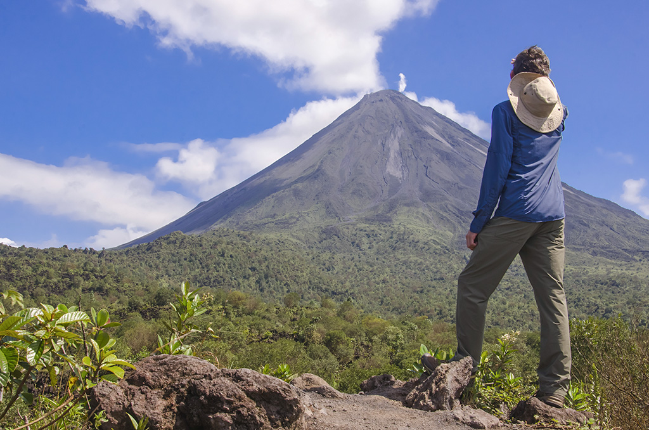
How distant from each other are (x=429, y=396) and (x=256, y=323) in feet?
93.2

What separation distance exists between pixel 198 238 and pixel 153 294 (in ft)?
129

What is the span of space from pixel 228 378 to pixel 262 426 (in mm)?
218

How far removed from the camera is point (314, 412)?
6.49 ft

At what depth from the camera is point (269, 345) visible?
21.2 metres

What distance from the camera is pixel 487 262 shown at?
2.53 m

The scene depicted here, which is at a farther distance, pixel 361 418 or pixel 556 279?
pixel 556 279

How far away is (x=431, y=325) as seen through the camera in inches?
1374

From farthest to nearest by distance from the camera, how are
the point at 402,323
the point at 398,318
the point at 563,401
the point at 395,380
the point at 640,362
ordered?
the point at 398,318 → the point at 402,323 → the point at 395,380 → the point at 563,401 → the point at 640,362

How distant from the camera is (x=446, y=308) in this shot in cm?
5909

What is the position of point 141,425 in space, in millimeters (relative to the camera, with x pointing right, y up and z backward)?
(-621, -711, -1586)

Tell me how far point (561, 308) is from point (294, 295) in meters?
45.8

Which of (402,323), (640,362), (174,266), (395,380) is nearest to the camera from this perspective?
(640,362)

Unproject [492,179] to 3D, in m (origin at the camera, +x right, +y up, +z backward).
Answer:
(0.93, 0.20, -2.60)

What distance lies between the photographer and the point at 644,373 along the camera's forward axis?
184 centimetres

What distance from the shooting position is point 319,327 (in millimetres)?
29031

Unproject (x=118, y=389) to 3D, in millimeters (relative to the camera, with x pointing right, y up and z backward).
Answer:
(-749, -633, -1706)

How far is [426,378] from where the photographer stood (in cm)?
261

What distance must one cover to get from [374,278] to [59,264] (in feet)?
153

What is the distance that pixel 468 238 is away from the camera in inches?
104

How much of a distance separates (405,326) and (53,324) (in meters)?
32.9
